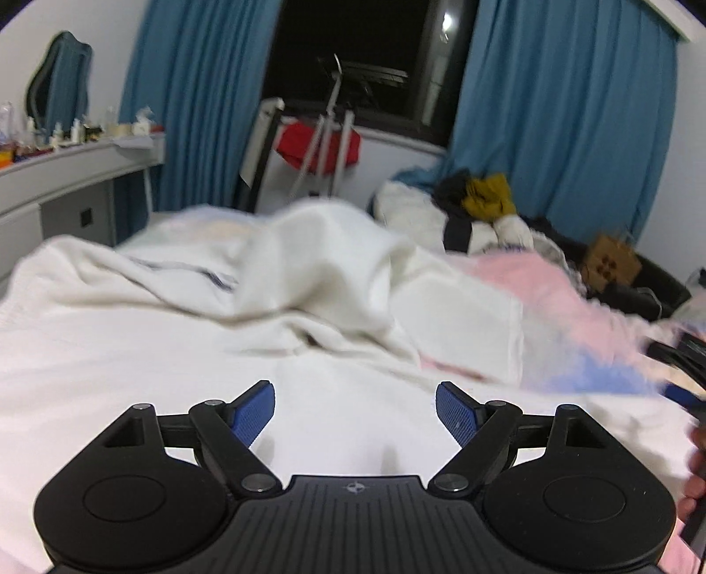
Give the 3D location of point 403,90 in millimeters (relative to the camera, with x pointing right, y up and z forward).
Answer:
(249, 1142, 1483)

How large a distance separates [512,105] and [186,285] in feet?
5.277

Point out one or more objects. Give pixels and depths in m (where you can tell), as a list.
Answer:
- rumpled white garment (318, 274): 0.296 m
- desk (66, 176)
- dark window (353, 44)
- white bed sheet (132, 353): 0.244 m

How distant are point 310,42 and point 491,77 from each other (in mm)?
963

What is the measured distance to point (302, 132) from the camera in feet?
4.342

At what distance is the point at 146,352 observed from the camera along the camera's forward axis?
25.2 centimetres

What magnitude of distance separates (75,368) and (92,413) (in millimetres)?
54

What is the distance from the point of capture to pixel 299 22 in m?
1.300

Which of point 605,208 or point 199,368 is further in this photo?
point 605,208

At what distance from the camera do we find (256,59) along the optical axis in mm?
1273

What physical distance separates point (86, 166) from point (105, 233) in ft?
2.712

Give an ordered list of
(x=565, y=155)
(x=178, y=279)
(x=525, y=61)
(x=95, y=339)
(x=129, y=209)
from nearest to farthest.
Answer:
(x=95, y=339), (x=178, y=279), (x=525, y=61), (x=565, y=155), (x=129, y=209)

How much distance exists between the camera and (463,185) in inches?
50.99

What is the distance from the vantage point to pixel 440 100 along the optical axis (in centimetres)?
148.5

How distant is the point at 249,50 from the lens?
1241mm

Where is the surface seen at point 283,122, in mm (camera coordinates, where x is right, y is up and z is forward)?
(-371, 929, 1469)

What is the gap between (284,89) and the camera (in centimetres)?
150.3

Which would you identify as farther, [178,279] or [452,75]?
[452,75]
